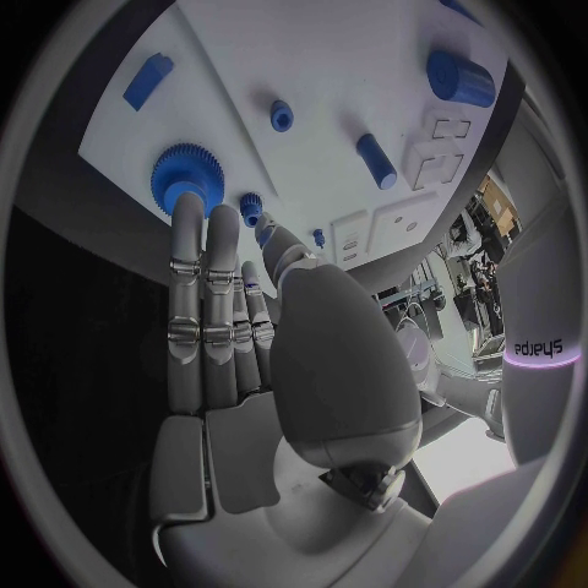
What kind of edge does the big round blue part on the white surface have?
Toothed, like a gear

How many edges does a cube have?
A cube has twelve edges.

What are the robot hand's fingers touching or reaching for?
The fingers are at the blue gears, with one fingertip over the large one and the thumb by the small one.

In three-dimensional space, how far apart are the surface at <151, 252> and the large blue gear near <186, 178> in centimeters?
13.0

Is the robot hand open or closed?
The hand is open, with its fingers extended.

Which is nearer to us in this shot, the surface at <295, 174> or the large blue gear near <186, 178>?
large blue gear near <186, 178>

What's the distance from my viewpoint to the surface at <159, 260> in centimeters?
18.0

